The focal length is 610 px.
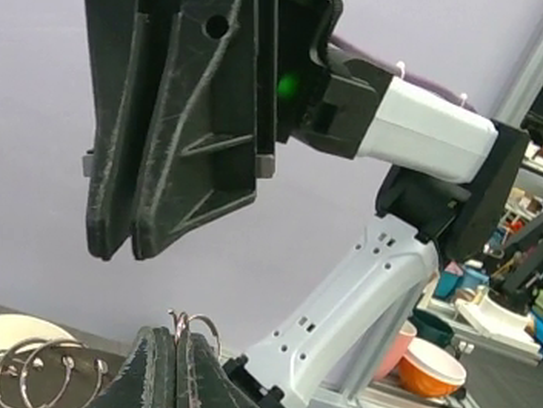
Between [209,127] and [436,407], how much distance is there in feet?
2.971

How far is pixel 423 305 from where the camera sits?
1273mm

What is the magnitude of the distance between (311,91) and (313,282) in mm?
537

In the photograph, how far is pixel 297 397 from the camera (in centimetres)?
51.2

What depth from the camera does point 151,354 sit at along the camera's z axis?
115 millimetres

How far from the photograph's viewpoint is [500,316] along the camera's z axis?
4.948 feet

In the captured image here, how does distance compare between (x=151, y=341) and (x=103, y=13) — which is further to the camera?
(x=103, y=13)

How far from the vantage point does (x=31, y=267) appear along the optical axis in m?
0.759

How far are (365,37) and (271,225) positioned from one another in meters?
0.252

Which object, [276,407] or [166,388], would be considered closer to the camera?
[166,388]

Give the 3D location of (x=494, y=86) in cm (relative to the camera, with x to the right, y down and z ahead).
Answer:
(27.0, -14.1, 80.2)

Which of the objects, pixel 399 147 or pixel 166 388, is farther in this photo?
pixel 399 147

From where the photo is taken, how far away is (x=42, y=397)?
55.4 cm

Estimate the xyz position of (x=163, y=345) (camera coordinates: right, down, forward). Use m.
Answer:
(-0.022, 0.030, 0.123)

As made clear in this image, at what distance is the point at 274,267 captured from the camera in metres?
0.823

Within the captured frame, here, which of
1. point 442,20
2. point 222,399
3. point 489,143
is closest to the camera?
point 222,399

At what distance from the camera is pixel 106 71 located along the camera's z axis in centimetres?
19.7

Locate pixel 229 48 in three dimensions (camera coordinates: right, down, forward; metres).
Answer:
(-0.015, -0.055, 0.221)

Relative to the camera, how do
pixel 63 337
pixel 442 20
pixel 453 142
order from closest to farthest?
pixel 453 142
pixel 63 337
pixel 442 20

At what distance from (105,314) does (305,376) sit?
378mm

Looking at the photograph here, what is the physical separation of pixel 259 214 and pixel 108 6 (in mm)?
594

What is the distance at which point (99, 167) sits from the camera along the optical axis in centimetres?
17.4

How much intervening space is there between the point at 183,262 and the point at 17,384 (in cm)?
29.5
